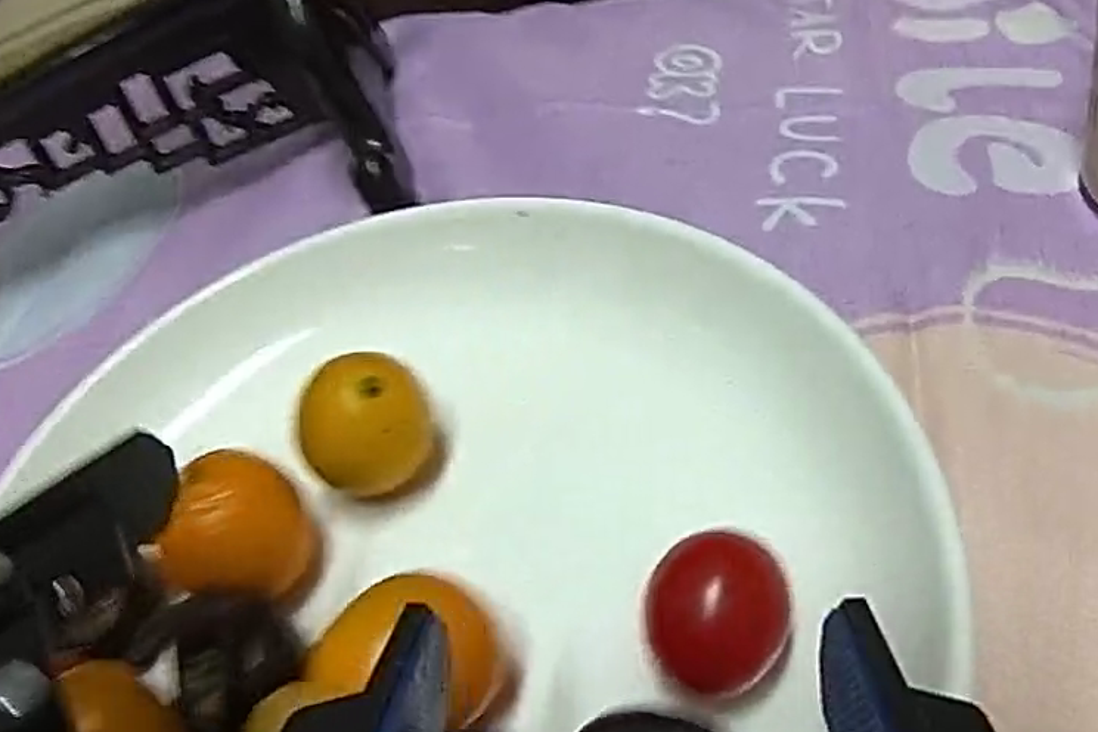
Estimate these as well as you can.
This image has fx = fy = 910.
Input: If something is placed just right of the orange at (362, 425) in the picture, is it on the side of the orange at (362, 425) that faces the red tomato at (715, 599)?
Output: yes
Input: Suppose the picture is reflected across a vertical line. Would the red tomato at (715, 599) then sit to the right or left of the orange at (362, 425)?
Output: left
